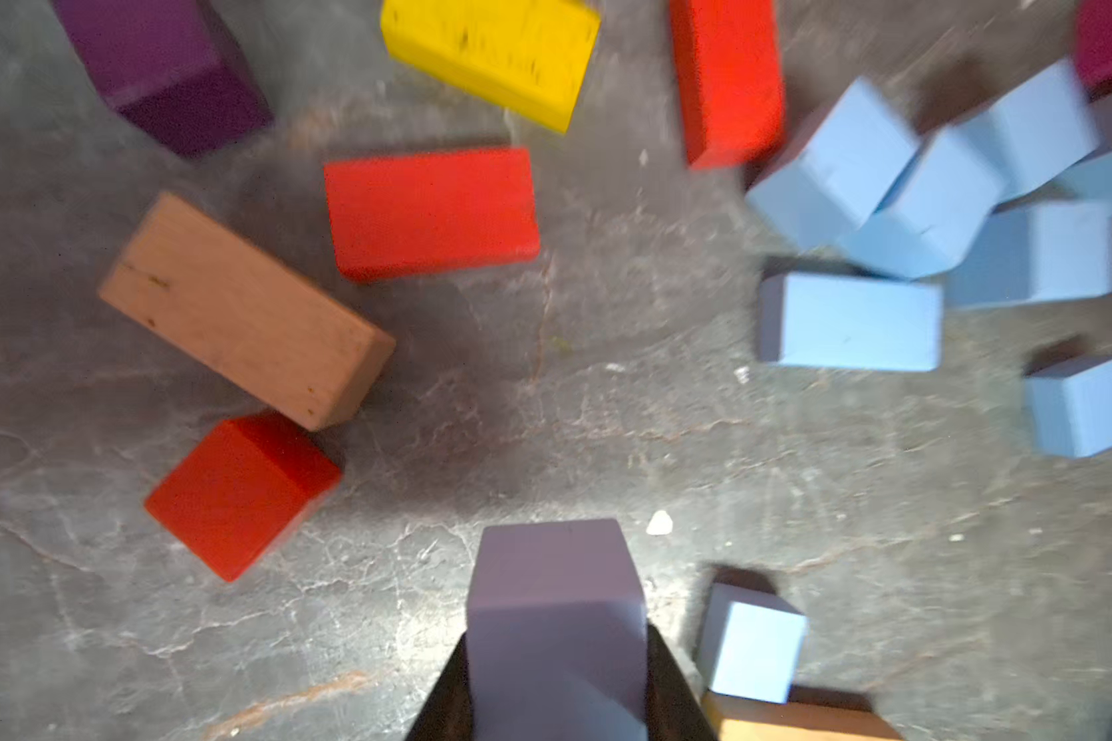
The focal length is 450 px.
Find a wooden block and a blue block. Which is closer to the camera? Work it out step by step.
Wooden block: pixel (193, 281), depth ~ 11.1 cm
Blue block: pixel (831, 322), depth ~ 15.2 cm
Compare the depths: 11.1 < 15.2
Closer: wooden block
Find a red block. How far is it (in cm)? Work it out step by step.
Location: (437, 211)
Edges: (331, 224), (534, 199)
Span in pixels = sqrt((534 - 331)**2 + (224 - 199)**2) = 205 px
Real span ~ 5.9 cm
Depth = focal length * real span / span in pixels = 450 * 5.9 / 205 = 13.0 cm
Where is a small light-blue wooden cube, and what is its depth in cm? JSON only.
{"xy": [823, 187], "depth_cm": 13.5}
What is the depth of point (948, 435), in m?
0.178
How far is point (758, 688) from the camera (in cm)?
15.5
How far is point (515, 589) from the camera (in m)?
0.080
